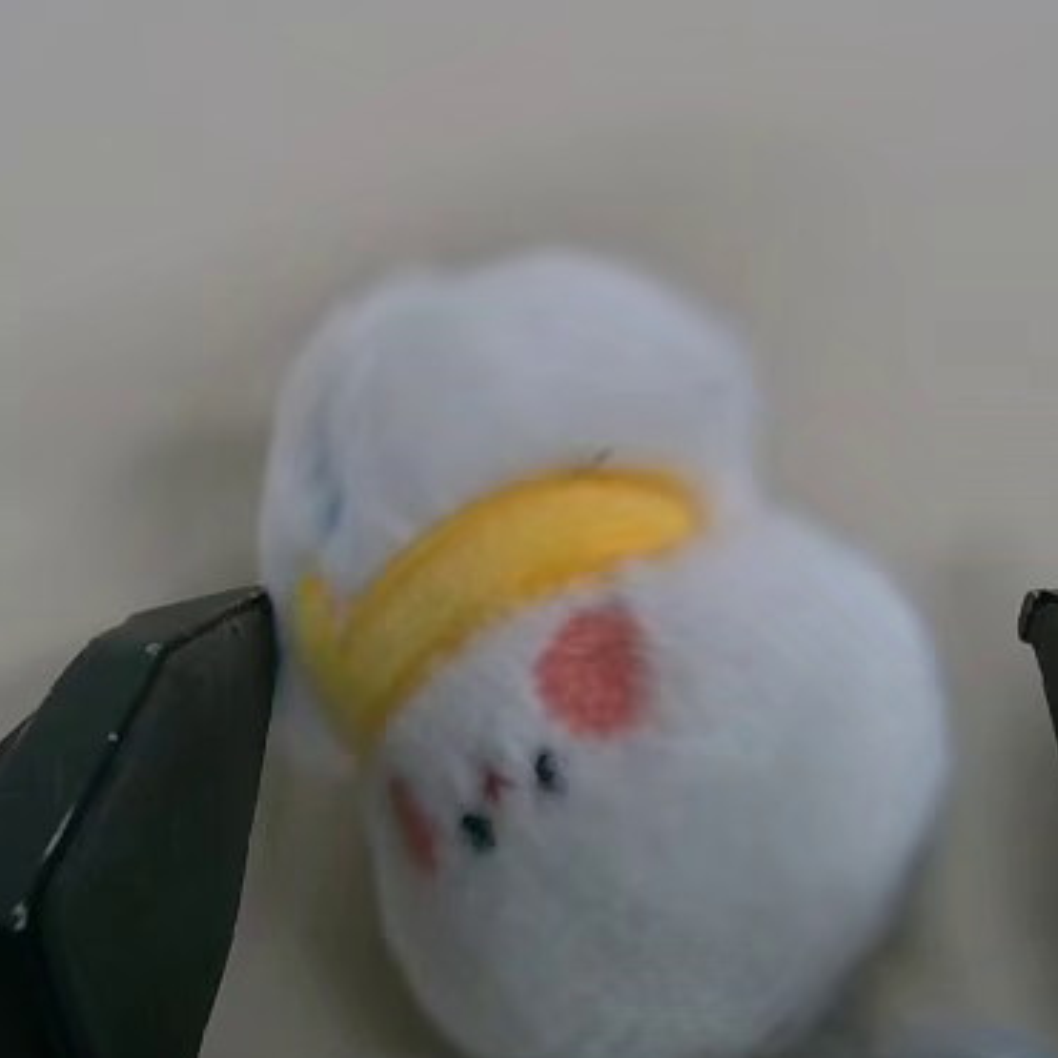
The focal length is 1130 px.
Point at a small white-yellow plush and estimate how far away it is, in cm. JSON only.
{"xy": [599, 727], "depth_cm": 8.7}
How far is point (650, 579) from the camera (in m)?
0.089
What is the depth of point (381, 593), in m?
0.093
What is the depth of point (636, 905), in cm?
8.6
